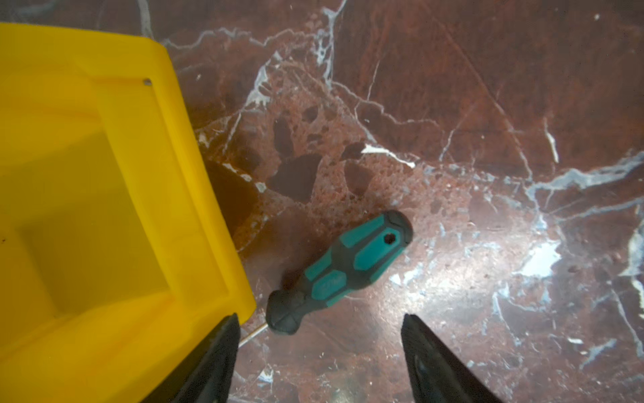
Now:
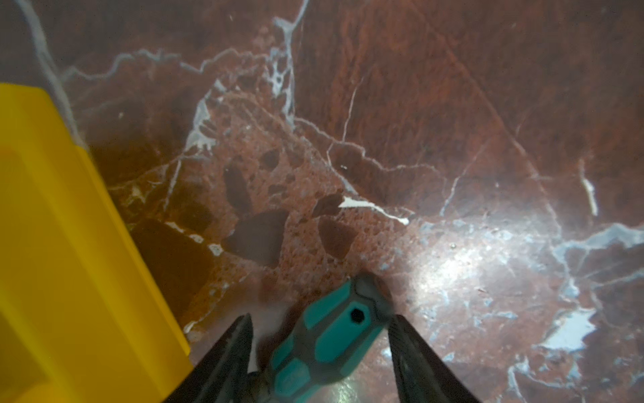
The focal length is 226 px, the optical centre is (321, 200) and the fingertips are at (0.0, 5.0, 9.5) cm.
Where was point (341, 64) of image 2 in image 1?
[369, 43]
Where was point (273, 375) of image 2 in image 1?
[311, 284]
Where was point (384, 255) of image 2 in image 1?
[395, 192]
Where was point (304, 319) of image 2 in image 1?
[342, 241]
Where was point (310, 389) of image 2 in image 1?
[343, 293]
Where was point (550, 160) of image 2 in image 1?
[522, 118]
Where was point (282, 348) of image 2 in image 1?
[316, 266]
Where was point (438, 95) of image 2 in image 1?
[439, 67]
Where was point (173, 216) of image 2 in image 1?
[229, 158]
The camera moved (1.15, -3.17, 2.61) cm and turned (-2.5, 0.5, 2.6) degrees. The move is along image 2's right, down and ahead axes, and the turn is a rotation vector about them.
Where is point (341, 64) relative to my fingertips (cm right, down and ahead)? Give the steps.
Match in image 1: (369, 43)
Lens distortion: small, but non-square pixels can throw off triangulation
Estimated depth ≈ 7.8 cm
Right of the camera ≈ 0.7 cm
Down from the camera ≈ -4.4 cm
Offset = (right, down, depth) - fingertips = (0.7, -4.4, 7.8) - (0.0, 5.0, 9.5) = (0.7, -9.4, -1.7) cm
If I closed now, would that point be between the fingertips? no
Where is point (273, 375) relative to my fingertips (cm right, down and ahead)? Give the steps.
Match in image 1: (311, 284)
Lens distortion: small
Without the rotation = (311, 284) rotated by (2.5, -0.5, -2.6) degrees = (313, 273)
Shift in y = 273 - 375 = -102 px
Pixels from centre = 273 - 200 = 73 px
Depth = (focal length × move down - pixels from centre × move ahead) / shift = (226 × (-3.17) - 73 × 2.61) / (-102) = (-716.42 - 190.53) / (-102) = -906.95 / (-102) = 8.9 cm
Right of the camera ≈ -1.9 cm
Down from the camera ≈ 6.5 cm
Offset = (right, down, depth) - fingertips = (-1.9, 6.5, 8.9) - (0.0, 5.0, 9.5) = (-1.9, 1.5, -0.6) cm
If I closed now, would that point be between the fingertips? yes
